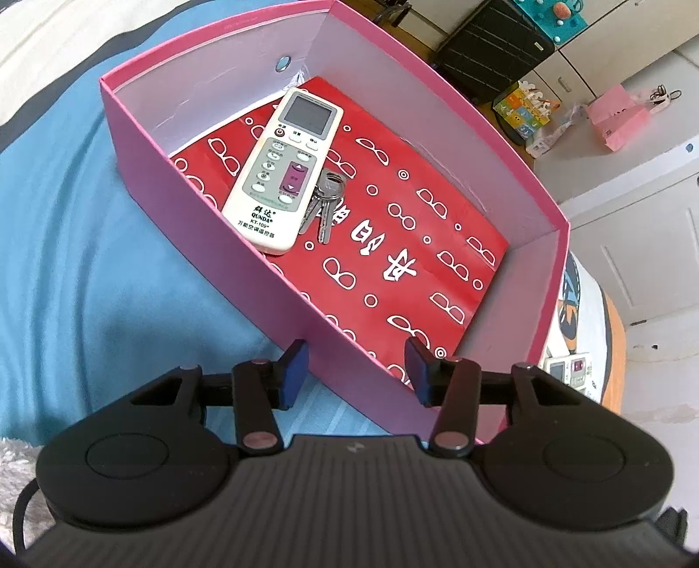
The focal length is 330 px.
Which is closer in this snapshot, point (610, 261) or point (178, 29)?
point (178, 29)

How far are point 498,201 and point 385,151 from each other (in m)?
0.111

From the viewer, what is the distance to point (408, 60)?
217 mm

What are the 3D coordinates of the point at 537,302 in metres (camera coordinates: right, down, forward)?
(0.138, 0.023, 0.219)

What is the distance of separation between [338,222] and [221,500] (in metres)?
0.202

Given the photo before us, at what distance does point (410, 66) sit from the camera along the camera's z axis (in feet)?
0.723

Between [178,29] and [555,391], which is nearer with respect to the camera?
[555,391]

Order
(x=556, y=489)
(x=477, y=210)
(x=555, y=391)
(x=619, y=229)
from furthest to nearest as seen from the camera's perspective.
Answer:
(x=619, y=229)
(x=477, y=210)
(x=555, y=391)
(x=556, y=489)

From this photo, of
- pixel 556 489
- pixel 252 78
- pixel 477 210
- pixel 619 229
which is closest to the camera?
pixel 556 489

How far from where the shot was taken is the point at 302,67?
263 mm

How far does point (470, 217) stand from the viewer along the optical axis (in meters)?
0.282

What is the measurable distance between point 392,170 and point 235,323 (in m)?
0.170

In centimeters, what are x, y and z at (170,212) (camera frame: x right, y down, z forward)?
(-9.5, -3.1, 14.9)

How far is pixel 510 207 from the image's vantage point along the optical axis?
27.0 cm

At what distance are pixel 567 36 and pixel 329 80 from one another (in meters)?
1.348

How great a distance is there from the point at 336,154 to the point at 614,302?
5.992 feet

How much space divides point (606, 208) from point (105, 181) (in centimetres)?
149.6

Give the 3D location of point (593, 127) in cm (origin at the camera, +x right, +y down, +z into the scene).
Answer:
(112.6, -67.7, 111.9)

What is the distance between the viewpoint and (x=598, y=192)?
3.313ft

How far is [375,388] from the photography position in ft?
0.483

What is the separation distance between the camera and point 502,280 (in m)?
0.281

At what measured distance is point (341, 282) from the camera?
0.718 ft
